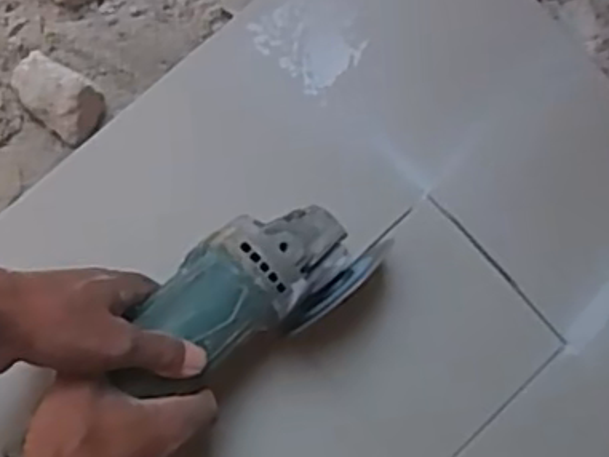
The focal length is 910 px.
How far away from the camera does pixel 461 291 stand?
641mm

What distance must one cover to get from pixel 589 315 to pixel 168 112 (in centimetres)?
32.3

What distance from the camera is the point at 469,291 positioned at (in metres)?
0.64

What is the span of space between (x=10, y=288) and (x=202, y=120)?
0.777 ft

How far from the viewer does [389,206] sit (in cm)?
64.0

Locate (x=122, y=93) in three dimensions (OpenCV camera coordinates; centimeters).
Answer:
(-13.0, -9.6, 63.5)

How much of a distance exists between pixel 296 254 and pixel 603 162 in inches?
10.00

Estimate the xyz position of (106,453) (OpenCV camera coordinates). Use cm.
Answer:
(-9.9, 11.3, 44.7)

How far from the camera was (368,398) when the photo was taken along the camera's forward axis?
640 mm

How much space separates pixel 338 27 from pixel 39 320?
1.060ft

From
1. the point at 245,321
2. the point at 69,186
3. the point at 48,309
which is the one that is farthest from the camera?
the point at 69,186

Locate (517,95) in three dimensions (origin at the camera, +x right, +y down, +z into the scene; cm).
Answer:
(15.0, -9.5, 66.7)

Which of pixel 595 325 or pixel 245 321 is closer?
pixel 245 321

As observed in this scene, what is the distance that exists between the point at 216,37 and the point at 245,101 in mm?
50

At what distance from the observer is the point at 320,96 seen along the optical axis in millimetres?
637

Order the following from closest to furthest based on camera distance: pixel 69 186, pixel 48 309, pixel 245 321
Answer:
pixel 48 309 < pixel 245 321 < pixel 69 186

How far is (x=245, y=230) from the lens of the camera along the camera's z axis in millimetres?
546

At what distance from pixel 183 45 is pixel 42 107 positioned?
11.2 centimetres

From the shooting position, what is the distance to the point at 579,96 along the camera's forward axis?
0.68 metres

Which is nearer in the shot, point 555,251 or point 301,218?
point 301,218

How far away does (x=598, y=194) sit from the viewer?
2.188ft

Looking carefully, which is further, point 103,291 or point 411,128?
point 411,128

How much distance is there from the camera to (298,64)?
635 mm
